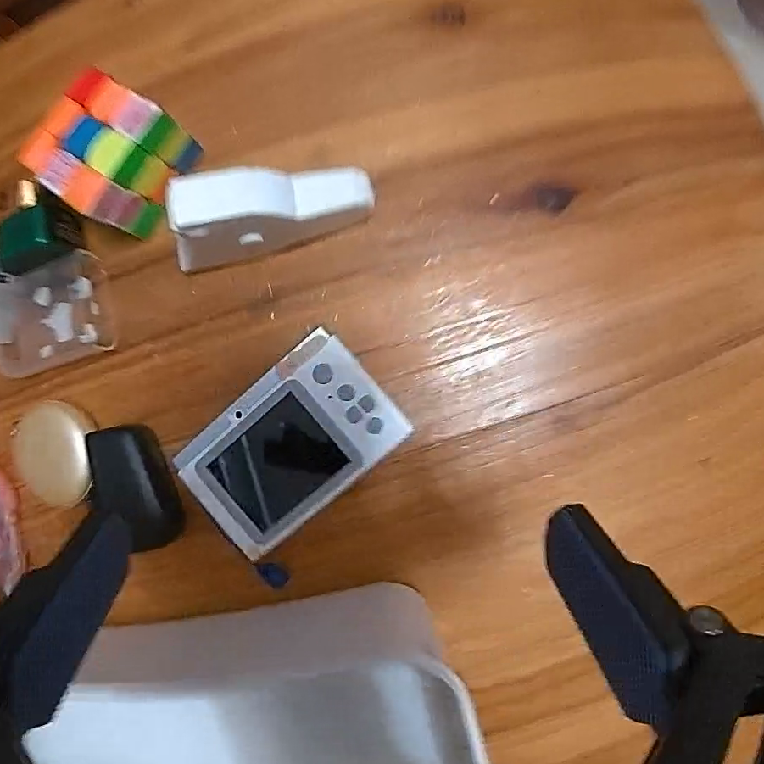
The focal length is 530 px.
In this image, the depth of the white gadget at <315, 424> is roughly 20 centimeters.
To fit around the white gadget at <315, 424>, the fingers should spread 5 centimeters.
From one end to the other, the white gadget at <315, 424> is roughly 9 centimeters.
